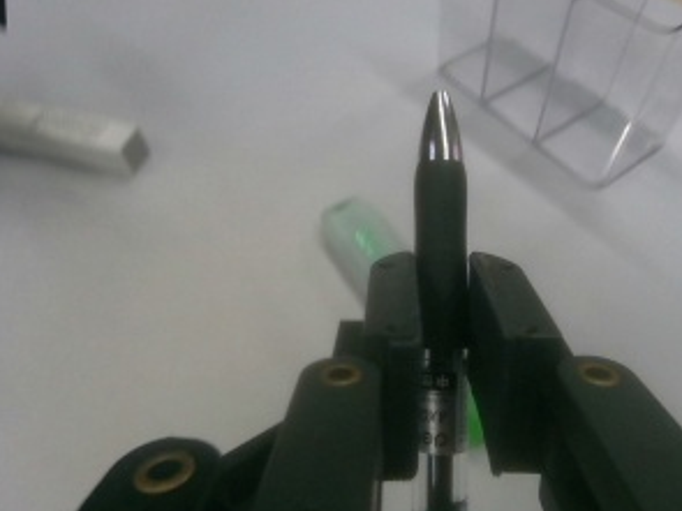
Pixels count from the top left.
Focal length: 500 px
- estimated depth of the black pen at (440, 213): 8.7 centimeters
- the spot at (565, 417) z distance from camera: 6.1 centimeters
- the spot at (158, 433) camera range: 19.7 centimeters
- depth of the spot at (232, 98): 30.4 centimeters
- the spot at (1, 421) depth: 20.6 centimeters
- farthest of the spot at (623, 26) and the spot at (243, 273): The spot at (243, 273)
